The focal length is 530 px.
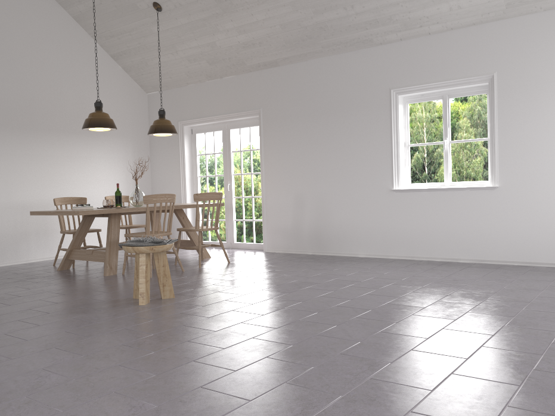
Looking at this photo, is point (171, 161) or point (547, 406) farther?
point (171, 161)

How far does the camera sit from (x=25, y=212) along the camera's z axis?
7375 mm

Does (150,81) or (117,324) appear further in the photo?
(150,81)

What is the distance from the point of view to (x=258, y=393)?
2.34 meters

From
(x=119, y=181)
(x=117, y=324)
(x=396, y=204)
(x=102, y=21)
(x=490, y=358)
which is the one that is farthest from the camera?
(x=119, y=181)

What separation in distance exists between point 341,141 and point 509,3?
2.45 meters

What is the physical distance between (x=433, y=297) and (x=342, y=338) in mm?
1355

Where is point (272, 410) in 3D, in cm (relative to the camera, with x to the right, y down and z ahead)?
(-2, 82, 215)

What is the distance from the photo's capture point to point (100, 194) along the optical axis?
8353 millimetres

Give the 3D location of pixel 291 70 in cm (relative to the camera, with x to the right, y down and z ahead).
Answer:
(19, -190, 733)

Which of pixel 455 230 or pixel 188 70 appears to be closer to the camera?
pixel 455 230

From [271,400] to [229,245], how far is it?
6207 millimetres

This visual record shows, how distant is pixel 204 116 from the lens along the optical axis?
8.35m

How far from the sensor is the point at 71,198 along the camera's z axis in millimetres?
7193

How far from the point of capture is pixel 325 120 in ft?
23.1

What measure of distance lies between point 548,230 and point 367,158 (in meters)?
2.24

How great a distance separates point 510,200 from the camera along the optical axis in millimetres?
5719

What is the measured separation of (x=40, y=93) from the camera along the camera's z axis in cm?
757

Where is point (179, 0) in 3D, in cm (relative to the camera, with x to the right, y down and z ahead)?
(-129, -273, 697)

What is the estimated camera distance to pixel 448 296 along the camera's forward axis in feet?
13.9

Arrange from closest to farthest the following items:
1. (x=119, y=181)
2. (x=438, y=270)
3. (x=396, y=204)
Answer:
(x=438, y=270)
(x=396, y=204)
(x=119, y=181)

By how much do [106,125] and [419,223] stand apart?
392 cm

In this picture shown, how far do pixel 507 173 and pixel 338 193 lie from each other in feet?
6.93
